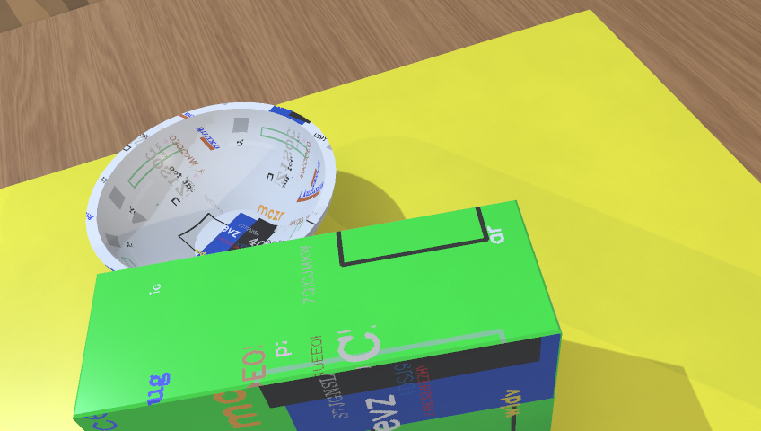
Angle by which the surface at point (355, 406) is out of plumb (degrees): 0
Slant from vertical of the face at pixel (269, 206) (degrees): 50
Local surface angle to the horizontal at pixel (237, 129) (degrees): 60
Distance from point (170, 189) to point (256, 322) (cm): 14.7
